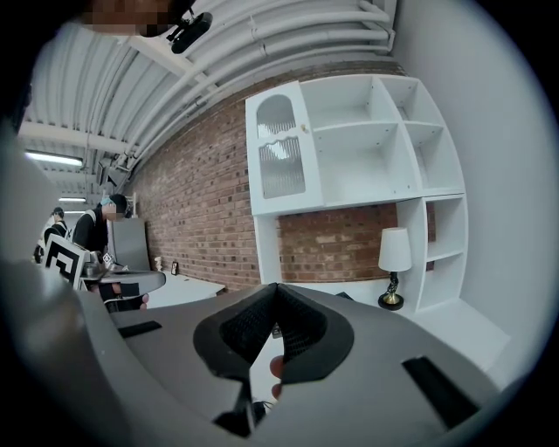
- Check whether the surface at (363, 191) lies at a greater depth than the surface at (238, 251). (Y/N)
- N
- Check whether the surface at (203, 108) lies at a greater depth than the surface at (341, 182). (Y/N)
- Y
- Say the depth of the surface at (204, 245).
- 43.4 inches
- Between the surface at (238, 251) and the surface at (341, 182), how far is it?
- 33.5 inches
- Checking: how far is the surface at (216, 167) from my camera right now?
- 40.9 inches
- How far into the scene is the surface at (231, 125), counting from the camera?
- 38.9 inches
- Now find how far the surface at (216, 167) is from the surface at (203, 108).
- 32.6 inches
